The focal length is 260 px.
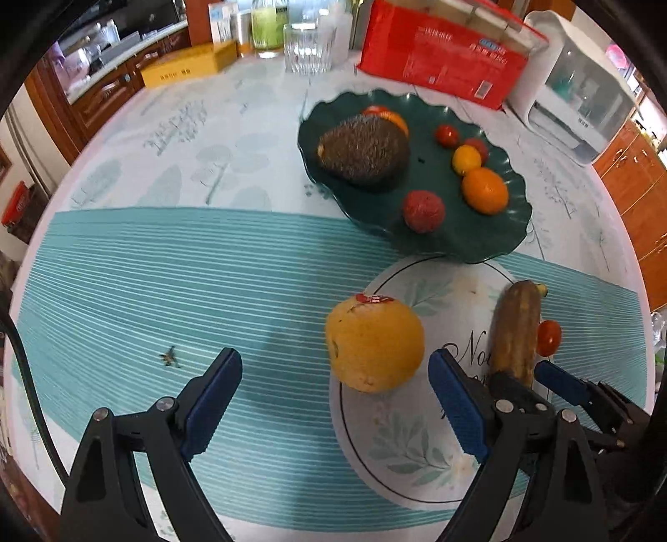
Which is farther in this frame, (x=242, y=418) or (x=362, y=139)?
(x=362, y=139)

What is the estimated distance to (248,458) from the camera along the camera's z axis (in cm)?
12.6

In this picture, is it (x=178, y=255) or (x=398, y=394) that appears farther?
(x=178, y=255)

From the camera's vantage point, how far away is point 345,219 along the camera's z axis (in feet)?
0.64

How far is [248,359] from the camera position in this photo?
0.15 meters

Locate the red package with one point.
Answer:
(442, 66)

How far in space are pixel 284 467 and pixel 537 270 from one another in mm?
278

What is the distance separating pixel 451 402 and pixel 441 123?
30.8 centimetres

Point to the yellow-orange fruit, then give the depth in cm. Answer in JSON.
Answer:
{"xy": [375, 346], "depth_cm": 11.4}

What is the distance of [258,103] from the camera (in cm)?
26.0

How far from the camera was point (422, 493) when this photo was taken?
12.2 centimetres

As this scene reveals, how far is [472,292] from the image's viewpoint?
0.18 metres

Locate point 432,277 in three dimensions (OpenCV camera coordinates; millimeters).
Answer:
(76, -4, 183)

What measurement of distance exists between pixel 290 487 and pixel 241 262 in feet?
0.52

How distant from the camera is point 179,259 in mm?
172

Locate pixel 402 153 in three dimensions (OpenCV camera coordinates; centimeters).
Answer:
(5.1, -9.4, 16.5)

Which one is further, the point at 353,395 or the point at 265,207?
the point at 265,207

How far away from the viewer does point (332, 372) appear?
5.98 inches

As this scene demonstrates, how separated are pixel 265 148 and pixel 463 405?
0.841 ft
